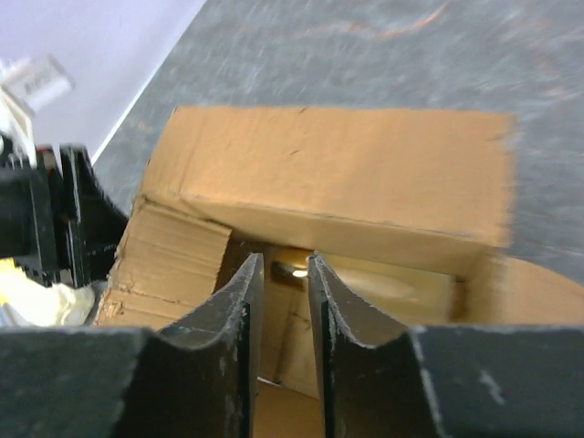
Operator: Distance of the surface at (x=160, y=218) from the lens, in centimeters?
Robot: 26.1 centimeters.
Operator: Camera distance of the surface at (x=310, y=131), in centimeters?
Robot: 23.4 centimeters.
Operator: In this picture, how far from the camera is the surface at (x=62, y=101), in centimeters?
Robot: 55.1 centimeters.
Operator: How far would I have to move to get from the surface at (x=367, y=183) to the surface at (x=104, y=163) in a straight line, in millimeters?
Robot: 497 millimeters.
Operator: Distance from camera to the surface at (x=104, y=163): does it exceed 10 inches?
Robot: Yep.
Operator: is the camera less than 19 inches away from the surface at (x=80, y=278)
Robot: Yep.
